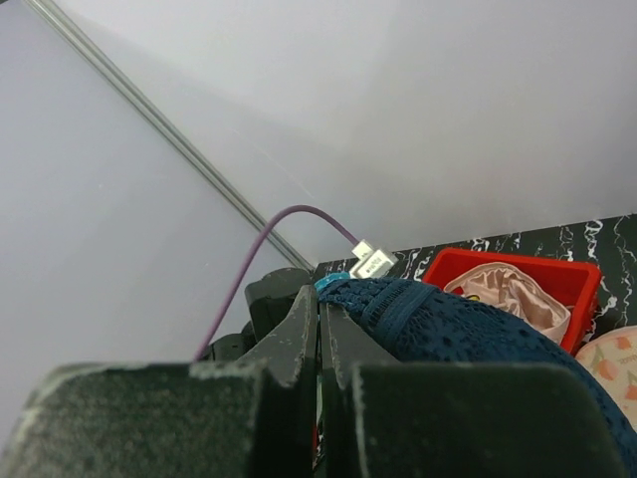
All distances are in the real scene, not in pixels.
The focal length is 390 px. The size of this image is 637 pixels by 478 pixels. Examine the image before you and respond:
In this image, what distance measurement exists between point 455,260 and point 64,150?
0.833 metres

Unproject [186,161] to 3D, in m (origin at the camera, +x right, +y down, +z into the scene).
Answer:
(-0.347, -0.208, 0.994)

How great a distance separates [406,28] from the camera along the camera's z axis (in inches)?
22.92

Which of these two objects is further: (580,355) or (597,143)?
(597,143)

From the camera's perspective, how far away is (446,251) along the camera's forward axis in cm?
78.9

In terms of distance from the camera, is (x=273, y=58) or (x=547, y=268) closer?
(x=547, y=268)

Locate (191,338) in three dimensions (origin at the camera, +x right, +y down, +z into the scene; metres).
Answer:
(-0.320, 0.232, 0.951)

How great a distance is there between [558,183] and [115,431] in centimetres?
80.6

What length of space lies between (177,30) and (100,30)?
201mm

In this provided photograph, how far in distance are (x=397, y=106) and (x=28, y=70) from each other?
732 mm

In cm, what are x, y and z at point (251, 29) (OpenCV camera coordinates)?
(-12.4, -37.3, 67.4)

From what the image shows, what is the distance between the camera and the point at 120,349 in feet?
2.735

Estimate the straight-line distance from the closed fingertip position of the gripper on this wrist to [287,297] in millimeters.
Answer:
225

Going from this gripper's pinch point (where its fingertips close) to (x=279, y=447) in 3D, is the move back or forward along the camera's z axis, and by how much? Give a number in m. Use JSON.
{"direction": "back", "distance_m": 0.100}

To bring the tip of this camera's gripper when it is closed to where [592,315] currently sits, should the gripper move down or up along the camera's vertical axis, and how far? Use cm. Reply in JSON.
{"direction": "down", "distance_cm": 9.2}

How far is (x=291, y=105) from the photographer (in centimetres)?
77.4

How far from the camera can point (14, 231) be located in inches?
28.65

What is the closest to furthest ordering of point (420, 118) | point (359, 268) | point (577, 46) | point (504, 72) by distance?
1. point (359, 268)
2. point (577, 46)
3. point (504, 72)
4. point (420, 118)

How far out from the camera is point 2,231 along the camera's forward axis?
2.344ft

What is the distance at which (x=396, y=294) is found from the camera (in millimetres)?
130

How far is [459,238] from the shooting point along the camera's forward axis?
898 millimetres

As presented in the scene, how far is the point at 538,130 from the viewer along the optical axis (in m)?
0.631

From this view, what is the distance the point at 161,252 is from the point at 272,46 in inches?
20.87

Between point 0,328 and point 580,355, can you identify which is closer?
point 580,355

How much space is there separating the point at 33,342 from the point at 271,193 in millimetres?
598

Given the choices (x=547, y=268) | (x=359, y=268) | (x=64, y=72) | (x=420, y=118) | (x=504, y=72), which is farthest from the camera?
(x=64, y=72)

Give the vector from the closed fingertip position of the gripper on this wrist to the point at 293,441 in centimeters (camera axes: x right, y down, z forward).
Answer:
(-0.2, 0.9, -9.3)
